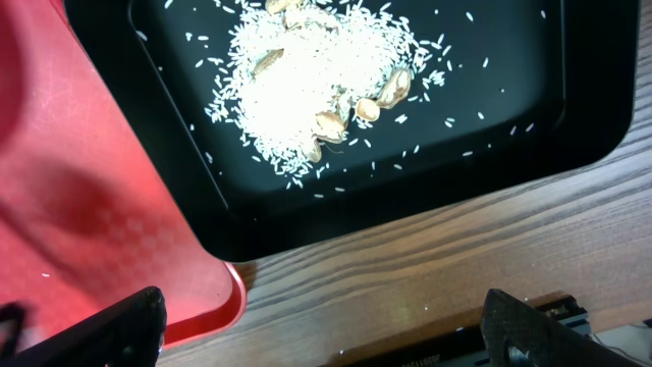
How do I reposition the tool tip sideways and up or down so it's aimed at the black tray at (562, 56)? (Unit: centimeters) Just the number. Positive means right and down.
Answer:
14.8, -5.8
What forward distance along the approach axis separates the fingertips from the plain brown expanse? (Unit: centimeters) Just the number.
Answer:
15.1
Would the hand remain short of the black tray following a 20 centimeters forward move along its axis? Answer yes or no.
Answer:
no
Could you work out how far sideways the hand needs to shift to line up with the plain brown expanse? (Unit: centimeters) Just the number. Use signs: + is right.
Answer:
18.0
